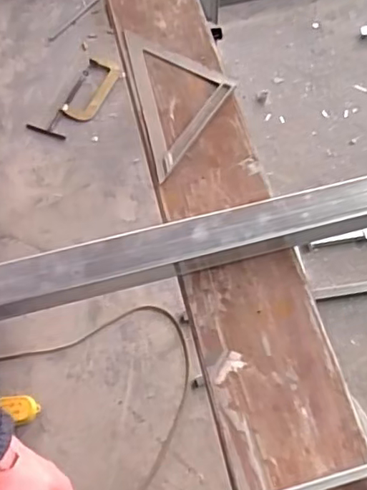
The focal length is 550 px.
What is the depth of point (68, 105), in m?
1.657
